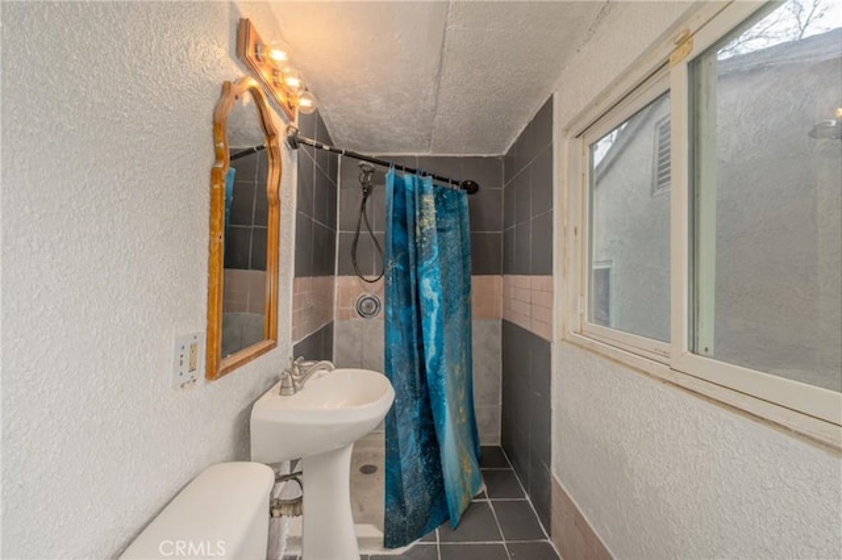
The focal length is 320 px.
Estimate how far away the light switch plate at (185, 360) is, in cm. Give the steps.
Endpoints: (189, 333), (184, 387)
Physical size ≈ 12.6 cm
Size in the image = √((189 - 184)² + (387 - 333)²) = 54 px
Depth = focal length × physical size / size in the image = 320 × 12.6 / 54 = 74.7 cm
